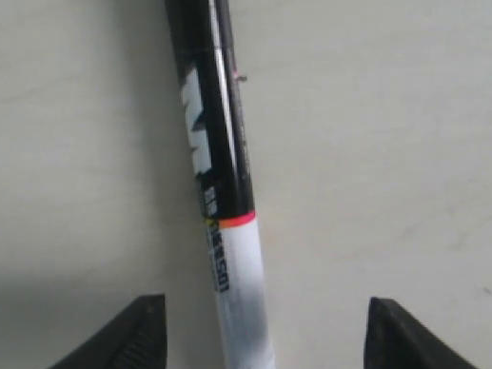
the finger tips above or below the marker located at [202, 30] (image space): below
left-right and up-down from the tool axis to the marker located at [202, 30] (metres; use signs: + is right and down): (-0.016, -0.072)
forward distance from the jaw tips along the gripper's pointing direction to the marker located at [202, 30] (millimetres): 13
